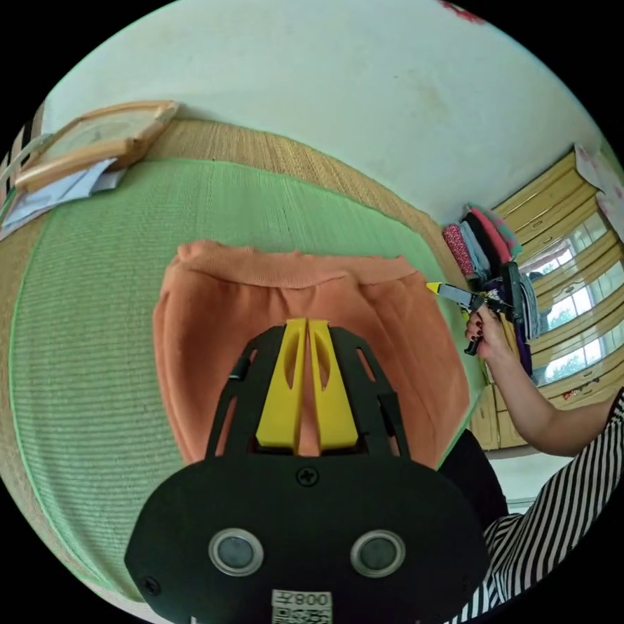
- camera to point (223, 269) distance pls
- roughly 14.4 centimetres
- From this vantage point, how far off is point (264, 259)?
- roughly 17.8 centimetres
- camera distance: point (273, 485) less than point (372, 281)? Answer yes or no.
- yes
